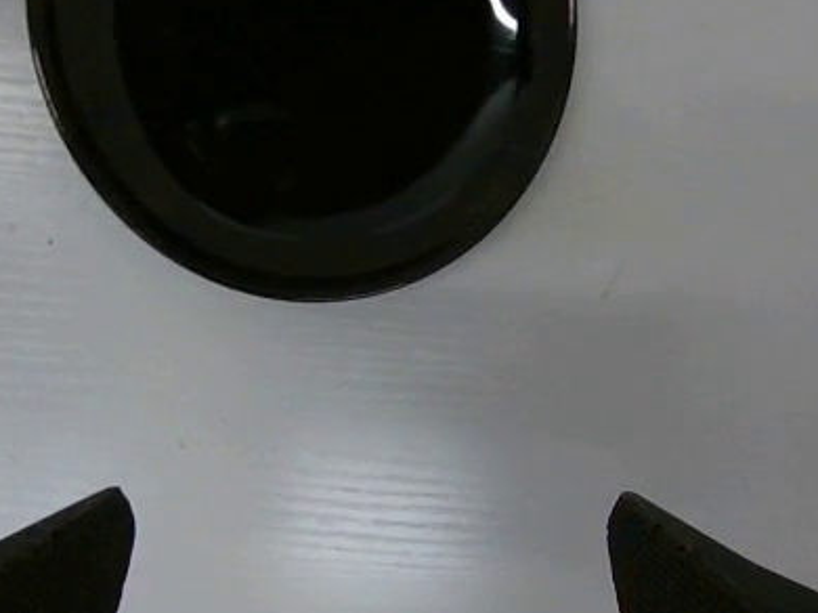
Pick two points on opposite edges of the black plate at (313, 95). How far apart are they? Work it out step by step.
Real size ≈ 14.3 cm
Edges: (51, 102), (563, 102)
Apparent size = 563 - 51 = 512 px
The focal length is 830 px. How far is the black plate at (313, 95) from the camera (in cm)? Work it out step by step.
Depth = focal length * real size / apparent size = 830 * 14.3 / 512 = 23.2 cm
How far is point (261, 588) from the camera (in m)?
0.289
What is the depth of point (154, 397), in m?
0.262
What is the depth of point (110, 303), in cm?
25.1
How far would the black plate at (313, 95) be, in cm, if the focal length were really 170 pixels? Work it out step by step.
Depth = focal length * real size / apparent size = 170 * 14.3 / 512 = 4.7 cm
